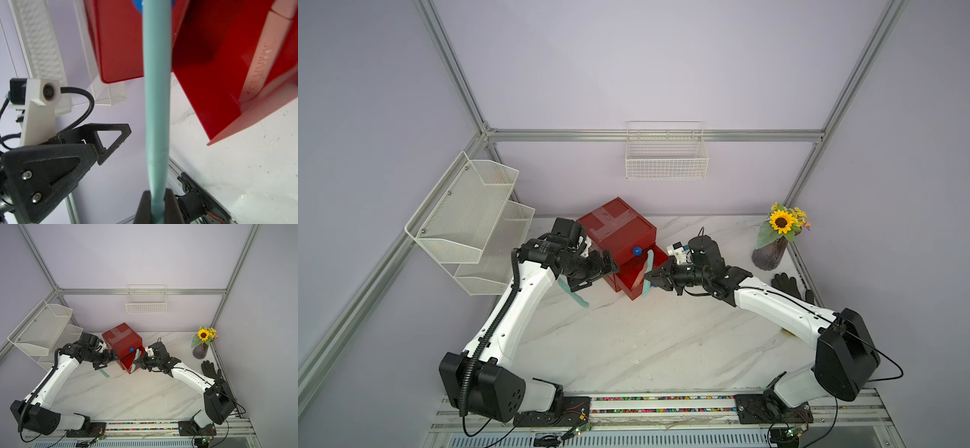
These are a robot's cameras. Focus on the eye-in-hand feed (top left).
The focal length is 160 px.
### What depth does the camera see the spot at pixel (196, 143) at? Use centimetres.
43cm.

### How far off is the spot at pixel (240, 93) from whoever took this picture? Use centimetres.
18cm.

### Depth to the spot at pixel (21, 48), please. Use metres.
0.50m.

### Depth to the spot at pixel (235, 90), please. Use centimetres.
18cm.

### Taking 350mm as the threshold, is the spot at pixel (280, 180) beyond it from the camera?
Nope.

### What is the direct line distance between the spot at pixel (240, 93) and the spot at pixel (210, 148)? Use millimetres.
233mm.

